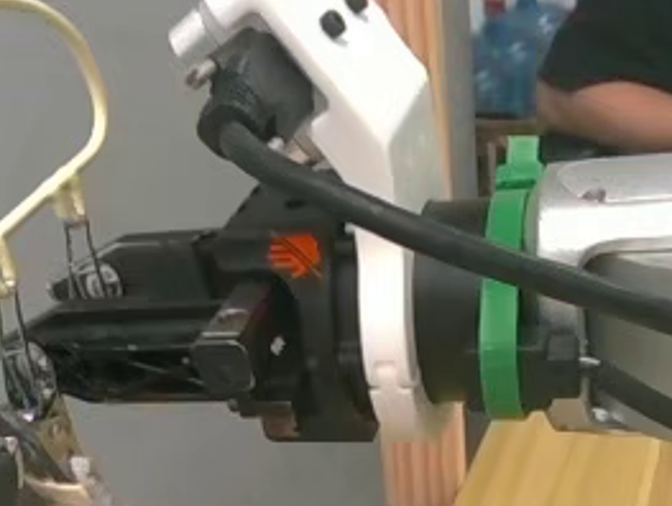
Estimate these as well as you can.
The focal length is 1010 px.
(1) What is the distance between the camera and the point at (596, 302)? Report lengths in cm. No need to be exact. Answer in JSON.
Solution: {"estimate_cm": 18}
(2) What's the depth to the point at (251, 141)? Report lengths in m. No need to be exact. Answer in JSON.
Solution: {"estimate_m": 0.18}
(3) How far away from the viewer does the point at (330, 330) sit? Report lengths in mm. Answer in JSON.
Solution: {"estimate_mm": 229}
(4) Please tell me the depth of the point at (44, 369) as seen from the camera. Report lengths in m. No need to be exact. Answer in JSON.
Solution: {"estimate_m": 0.26}
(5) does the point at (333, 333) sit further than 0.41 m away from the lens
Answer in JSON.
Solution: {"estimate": false}
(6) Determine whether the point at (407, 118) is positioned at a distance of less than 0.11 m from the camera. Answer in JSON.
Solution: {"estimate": false}
